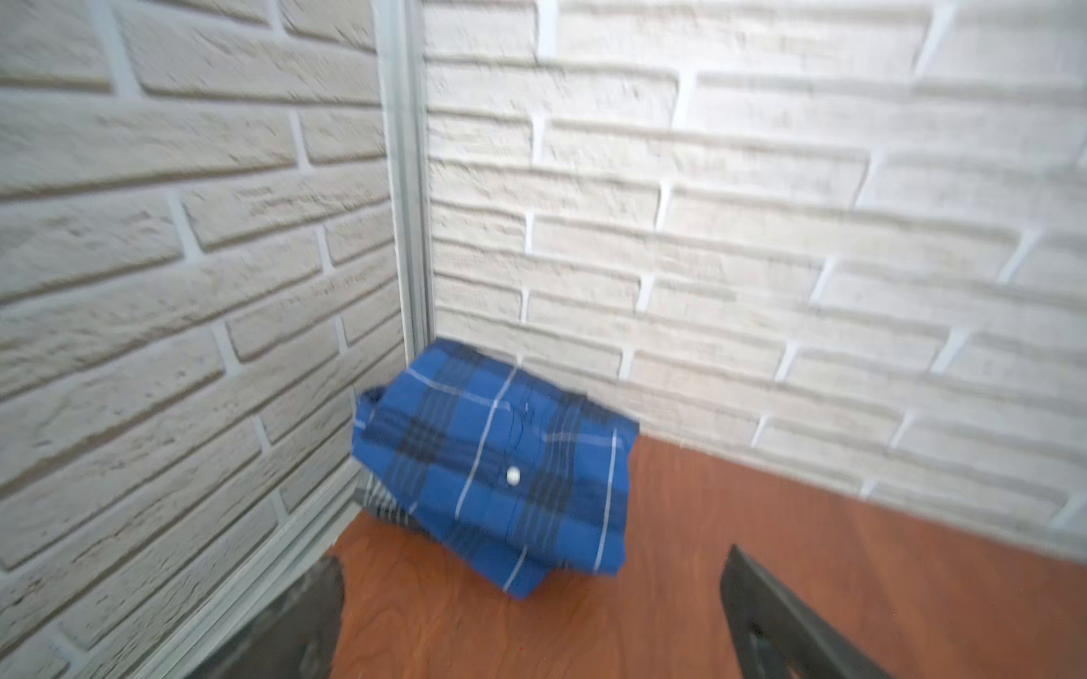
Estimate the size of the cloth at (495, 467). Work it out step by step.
Actual size ≈ 25.4 cm
Edge pixels: (360, 398), (624, 534)
Size in the image = √((624 − 360)² + (534 − 398)²) = 297 px
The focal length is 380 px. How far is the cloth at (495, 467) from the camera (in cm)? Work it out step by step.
Depth = focal length × actual size / size in the image = 380 × 25.4 / 297 = 32.5 cm
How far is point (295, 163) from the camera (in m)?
0.326
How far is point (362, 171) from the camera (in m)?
0.398
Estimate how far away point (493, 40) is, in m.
0.389
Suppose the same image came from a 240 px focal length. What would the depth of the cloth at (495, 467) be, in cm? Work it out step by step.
Depth = focal length × actual size / size in the image = 240 × 25.4 / 297 = 20.5 cm
